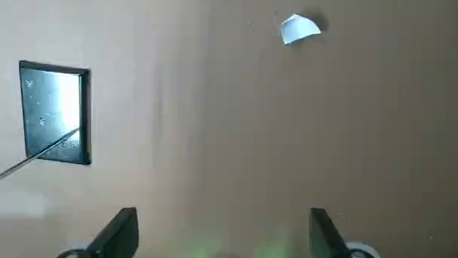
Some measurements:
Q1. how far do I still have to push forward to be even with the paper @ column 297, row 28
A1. 40.4 cm

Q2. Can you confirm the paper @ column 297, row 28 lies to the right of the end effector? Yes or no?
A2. yes

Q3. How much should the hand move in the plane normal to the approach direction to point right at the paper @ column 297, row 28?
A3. 10.9 cm to the right, 15.8 cm up

